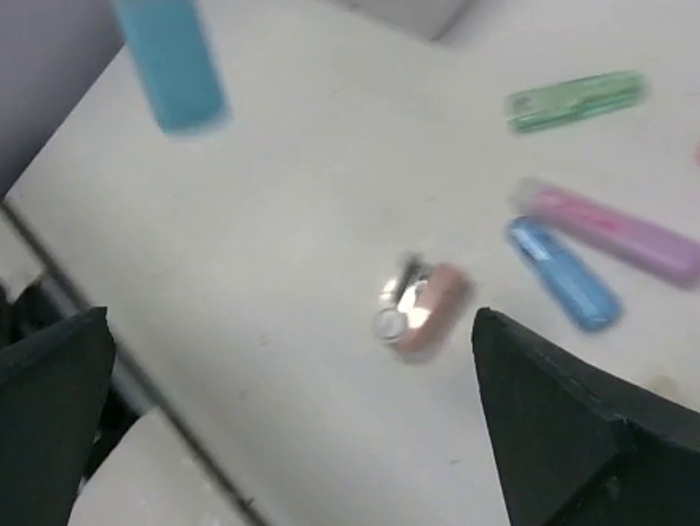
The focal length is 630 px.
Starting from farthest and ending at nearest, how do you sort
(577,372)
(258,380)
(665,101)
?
1. (258,380)
2. (665,101)
3. (577,372)

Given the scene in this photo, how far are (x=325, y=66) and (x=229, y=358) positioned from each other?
10.32 inches

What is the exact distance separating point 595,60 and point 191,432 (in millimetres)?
395

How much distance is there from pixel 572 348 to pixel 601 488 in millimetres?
312

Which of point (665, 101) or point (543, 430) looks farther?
point (665, 101)

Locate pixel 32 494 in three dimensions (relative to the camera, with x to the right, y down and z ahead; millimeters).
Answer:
(-55, 40, 107)

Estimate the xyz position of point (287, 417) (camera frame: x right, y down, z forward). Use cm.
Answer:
(-4.4, 10.7, 43.9)

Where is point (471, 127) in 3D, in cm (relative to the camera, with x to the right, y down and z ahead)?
(8.8, -9.9, 46.2)

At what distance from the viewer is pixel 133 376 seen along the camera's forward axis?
50.8 centimetres

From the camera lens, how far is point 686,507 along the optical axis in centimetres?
6.6

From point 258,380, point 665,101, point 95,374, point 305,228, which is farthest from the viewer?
point 305,228

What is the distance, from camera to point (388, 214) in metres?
0.47

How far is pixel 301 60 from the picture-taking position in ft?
1.83

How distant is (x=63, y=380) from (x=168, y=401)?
0.39 m

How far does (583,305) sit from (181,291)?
1.023 feet

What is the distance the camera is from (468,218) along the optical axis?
1.436 ft

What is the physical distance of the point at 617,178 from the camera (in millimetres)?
406

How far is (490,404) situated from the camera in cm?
13.8

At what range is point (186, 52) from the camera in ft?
0.59

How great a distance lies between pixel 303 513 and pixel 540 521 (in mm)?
331

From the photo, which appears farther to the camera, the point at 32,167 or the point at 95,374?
the point at 32,167

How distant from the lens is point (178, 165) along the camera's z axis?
0.57 metres

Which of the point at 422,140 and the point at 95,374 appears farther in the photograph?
the point at 422,140
